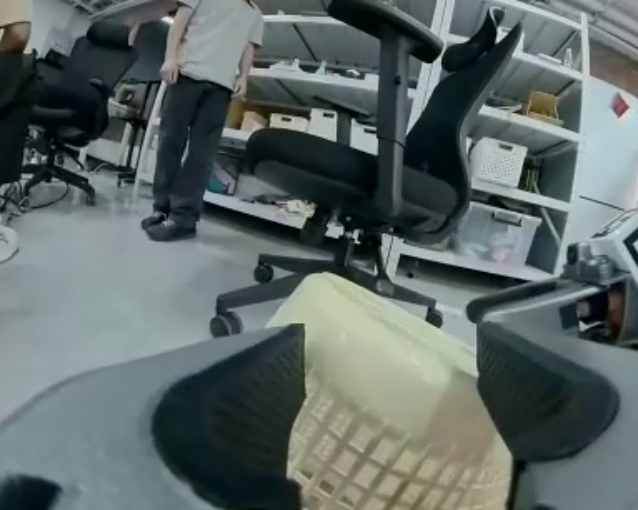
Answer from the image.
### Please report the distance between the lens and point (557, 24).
680 millimeters

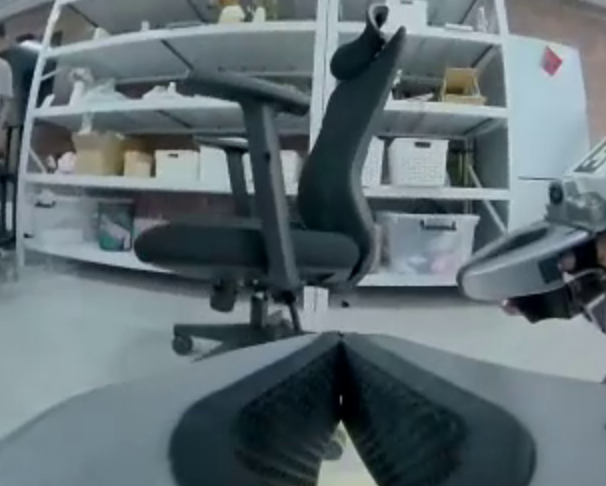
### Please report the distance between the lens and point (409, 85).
1833 millimeters

